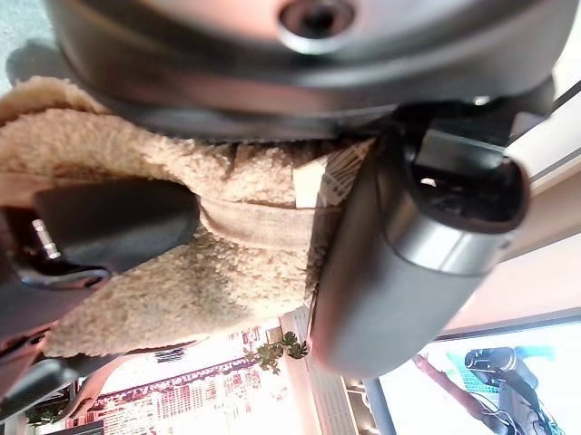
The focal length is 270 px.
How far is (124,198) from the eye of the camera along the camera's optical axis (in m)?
0.090

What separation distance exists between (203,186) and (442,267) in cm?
6.8

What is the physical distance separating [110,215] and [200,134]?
0.148ft

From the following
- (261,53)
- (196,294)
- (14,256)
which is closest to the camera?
(261,53)

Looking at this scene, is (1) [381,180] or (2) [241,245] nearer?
(1) [381,180]

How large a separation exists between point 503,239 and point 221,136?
6.7 cm

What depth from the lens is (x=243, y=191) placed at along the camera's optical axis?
0.262 feet

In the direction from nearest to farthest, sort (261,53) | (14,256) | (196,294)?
(261,53)
(14,256)
(196,294)

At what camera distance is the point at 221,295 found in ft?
0.322

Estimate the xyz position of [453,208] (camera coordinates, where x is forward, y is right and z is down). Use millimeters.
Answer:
(57, 30, -4)

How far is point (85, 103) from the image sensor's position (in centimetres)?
8.6

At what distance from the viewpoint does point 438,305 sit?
0.071 metres

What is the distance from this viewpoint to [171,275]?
102 mm

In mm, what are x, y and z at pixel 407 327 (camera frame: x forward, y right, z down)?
(80, 30, 29)

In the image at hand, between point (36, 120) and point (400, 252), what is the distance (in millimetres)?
116

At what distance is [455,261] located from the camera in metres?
0.059

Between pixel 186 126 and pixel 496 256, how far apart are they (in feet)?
0.247

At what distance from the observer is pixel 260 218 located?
0.275 ft

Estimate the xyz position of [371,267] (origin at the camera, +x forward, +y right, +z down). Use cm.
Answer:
(6.8, 1.7, 1.0)

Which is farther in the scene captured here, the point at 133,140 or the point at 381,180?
the point at 133,140

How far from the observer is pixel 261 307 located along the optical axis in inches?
4.00

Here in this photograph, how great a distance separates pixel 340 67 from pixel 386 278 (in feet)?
0.155
